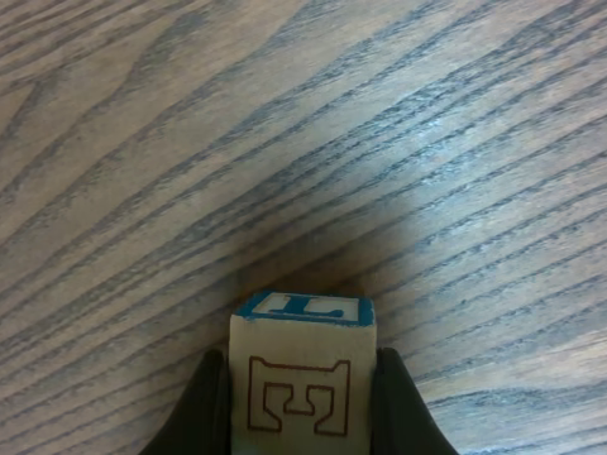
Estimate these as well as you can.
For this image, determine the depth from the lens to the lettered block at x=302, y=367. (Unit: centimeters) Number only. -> 8.3
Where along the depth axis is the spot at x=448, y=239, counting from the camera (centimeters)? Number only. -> 11.0
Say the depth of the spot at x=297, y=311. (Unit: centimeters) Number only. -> 9.7
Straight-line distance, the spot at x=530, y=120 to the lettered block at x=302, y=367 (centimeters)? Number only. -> 8.5
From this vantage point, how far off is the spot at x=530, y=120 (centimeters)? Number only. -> 10.7
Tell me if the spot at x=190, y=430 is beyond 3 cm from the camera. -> Yes.
